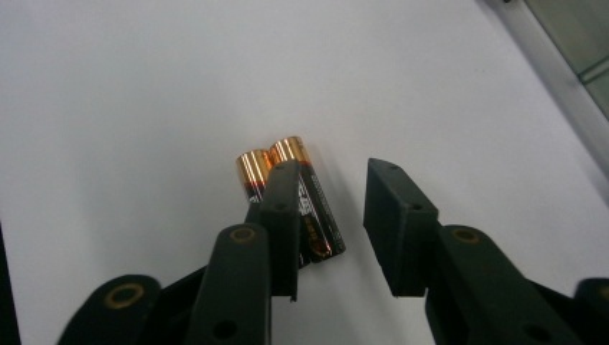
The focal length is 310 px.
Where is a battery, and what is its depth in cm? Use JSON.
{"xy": [322, 236], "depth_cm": 11.5}
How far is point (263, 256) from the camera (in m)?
0.063
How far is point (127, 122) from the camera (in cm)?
14.3
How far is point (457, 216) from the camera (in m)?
0.127
